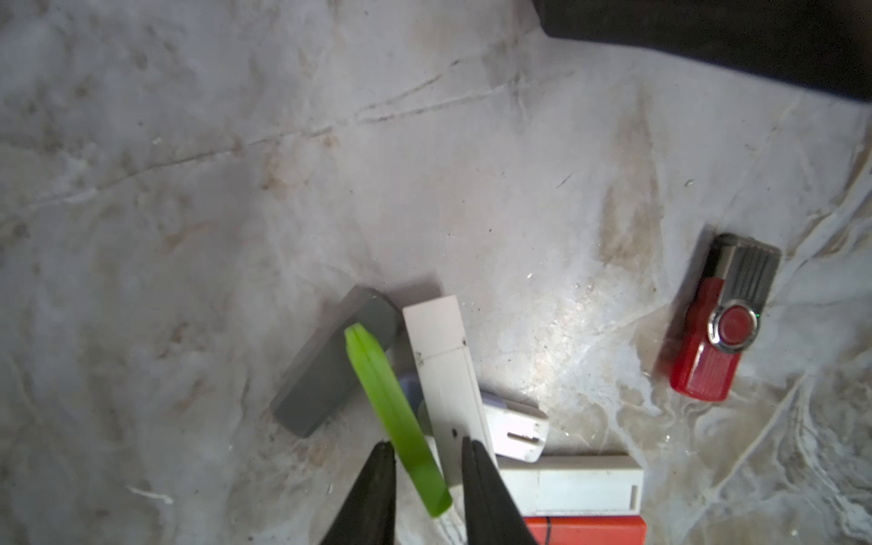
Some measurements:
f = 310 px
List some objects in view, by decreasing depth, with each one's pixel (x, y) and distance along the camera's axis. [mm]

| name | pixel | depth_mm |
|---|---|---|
| white rectangular block | [552, 486] | 108 |
| white rectangular block | [518, 431] | 104 |
| red USB flash drive | [722, 320] | 102 |

